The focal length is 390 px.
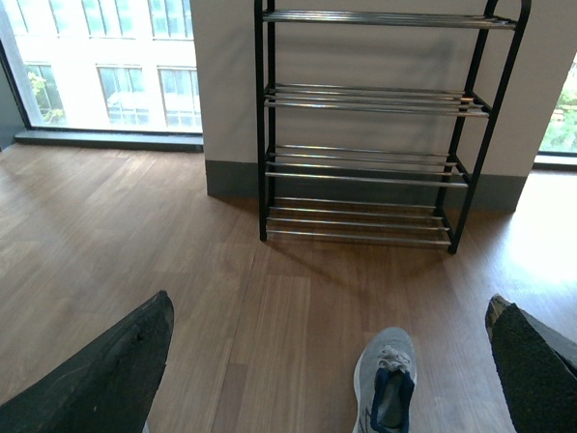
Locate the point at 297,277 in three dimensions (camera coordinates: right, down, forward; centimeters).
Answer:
(1.9, 13.7, 85.8)

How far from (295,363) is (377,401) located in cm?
19.5

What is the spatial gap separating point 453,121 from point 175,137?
1050 mm

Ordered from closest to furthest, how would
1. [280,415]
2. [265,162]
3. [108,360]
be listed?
[108,360] < [280,415] < [265,162]

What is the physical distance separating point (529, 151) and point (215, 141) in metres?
0.919

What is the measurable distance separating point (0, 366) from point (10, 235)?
0.449m

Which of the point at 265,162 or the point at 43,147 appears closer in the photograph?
the point at 265,162

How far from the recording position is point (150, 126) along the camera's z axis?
5.682 feet

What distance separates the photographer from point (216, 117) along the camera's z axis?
111.9 cm

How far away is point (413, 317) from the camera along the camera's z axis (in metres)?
0.761

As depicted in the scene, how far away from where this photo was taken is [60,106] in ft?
5.656

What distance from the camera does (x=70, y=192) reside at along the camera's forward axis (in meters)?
1.196

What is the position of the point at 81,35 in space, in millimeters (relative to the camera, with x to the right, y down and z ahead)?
(-830, -727, 1555)

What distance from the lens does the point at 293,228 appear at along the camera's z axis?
1.029 meters

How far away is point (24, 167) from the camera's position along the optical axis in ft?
4.417

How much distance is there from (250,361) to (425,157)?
802 mm

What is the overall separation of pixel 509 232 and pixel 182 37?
135.0 cm

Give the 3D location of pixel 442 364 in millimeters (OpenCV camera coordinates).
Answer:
(272, 262, 671)

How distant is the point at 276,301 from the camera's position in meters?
0.795

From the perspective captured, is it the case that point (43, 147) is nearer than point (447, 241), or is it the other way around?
point (447, 241)

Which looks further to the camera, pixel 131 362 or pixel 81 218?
pixel 81 218

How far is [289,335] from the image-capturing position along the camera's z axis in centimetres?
72.2

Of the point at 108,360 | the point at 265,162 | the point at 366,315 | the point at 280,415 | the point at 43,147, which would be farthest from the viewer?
the point at 43,147
